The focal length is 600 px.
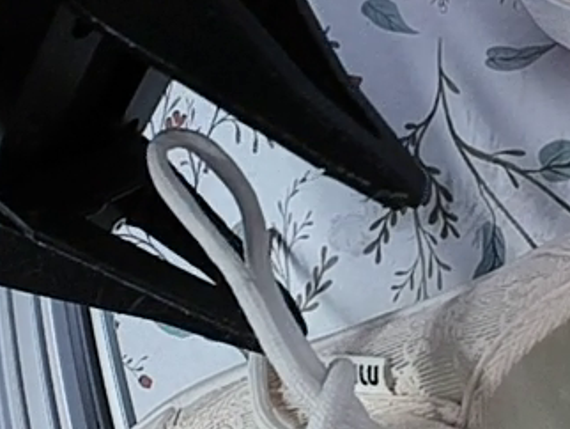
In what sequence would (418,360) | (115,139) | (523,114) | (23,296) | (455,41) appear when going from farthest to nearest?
1. (23,296)
2. (455,41)
3. (523,114)
4. (115,139)
5. (418,360)

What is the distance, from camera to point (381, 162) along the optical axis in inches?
4.54

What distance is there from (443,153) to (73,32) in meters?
0.135

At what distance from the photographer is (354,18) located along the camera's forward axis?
24.2cm

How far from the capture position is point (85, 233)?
136 millimetres

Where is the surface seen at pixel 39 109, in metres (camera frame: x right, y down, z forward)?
(-0.053, -0.022, 0.122)

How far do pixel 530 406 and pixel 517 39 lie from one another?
0.452 ft

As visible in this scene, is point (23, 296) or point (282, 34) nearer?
point (282, 34)

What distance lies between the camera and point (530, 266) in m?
0.123

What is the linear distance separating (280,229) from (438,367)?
118mm

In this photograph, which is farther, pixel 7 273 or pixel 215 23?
pixel 7 273

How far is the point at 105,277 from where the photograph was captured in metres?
0.132

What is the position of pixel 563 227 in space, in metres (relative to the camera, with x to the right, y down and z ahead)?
(0.086, 0.005, 0.173)

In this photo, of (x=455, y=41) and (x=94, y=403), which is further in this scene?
(x=94, y=403)

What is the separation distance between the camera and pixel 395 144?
0.411ft

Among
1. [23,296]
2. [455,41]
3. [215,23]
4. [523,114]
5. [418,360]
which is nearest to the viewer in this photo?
[215,23]

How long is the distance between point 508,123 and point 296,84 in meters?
0.111

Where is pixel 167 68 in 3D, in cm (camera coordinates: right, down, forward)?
(-2.1, -2.6, 10.5)

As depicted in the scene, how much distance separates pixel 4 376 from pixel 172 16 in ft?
0.986

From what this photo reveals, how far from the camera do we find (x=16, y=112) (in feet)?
0.380

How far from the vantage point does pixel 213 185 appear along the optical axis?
0.264 metres

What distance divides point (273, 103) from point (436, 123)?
116 millimetres

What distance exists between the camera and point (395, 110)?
22.0cm
